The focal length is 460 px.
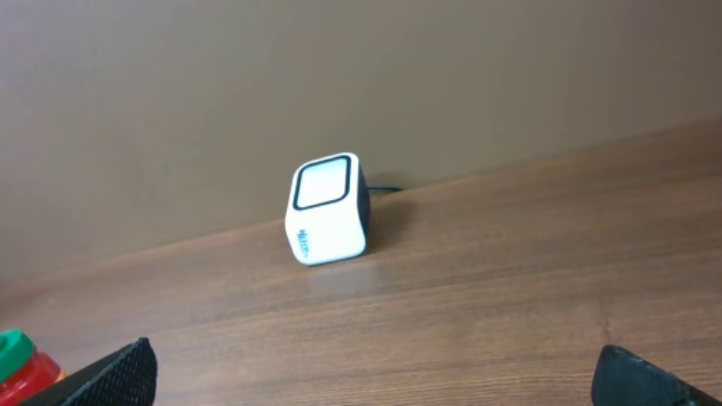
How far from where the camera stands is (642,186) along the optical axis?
17.89 inches

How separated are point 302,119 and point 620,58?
0.397 meters

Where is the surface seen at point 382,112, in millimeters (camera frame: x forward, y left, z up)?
(594, -29, 118)

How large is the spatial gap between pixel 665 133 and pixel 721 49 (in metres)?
0.105

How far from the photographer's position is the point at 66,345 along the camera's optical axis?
0.561 metres

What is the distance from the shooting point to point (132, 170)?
70.2 centimetres

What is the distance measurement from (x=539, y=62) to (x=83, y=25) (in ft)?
1.929

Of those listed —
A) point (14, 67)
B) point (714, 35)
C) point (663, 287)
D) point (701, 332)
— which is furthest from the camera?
point (14, 67)

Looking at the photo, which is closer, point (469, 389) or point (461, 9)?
point (469, 389)

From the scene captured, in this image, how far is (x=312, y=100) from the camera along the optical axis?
602 millimetres

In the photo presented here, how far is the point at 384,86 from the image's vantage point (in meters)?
0.576

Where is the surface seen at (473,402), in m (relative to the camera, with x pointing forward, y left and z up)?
(0.299, -0.075, -0.132)

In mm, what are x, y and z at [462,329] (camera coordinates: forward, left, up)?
(363, -82, -102)

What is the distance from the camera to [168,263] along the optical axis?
0.683m

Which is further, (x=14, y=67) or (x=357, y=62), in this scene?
(x=14, y=67)

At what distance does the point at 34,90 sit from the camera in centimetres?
66.4

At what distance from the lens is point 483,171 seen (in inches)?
23.94

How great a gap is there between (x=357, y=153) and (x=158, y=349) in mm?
337

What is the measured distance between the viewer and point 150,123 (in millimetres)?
658

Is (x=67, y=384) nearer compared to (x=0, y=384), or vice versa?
(x=67, y=384)

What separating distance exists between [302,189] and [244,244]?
0.158 m

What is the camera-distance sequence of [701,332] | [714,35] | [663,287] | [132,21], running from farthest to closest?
[132,21], [714,35], [663,287], [701,332]

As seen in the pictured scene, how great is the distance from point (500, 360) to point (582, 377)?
56mm
